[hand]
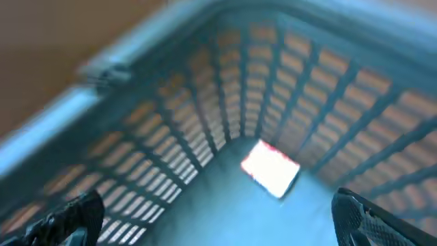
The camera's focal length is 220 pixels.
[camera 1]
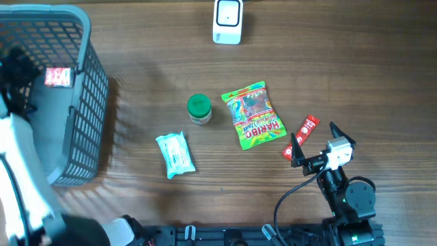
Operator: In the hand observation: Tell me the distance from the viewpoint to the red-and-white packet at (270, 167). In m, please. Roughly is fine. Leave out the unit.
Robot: 0.34
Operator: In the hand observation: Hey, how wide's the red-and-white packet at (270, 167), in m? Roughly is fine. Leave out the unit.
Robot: 0.08
